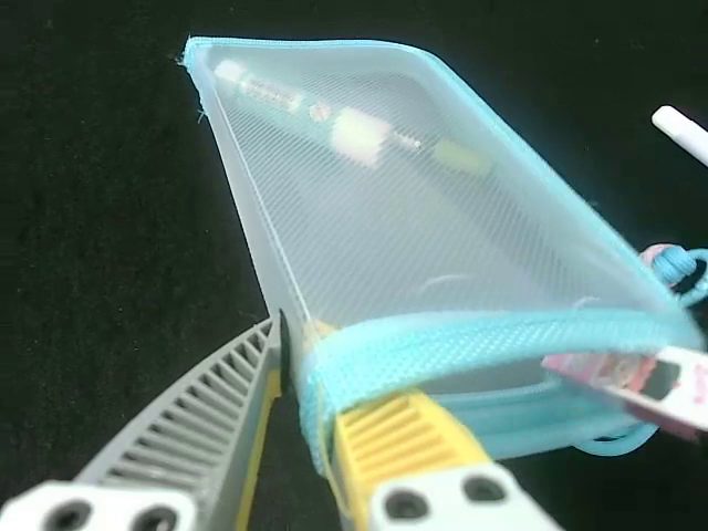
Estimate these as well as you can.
[INFO] spatial distance the point at <114, 155> to the pouch at <420, 231>: 0.174 m.
[INFO] lens-to-pouch at <420, 231> distance: 0.218 m.
[INFO] farther target (the point at <666, 164>, the point at <219, 375>): The point at <666, 164>.
[INFO] more distant of the point at <586, 321> / the point at <104, 251>: The point at <104, 251>.
[INFO] range to the point at <114, 155>: 0.276 m.
[INFO] camera range to the point at <336, 173>: 0.234 m.
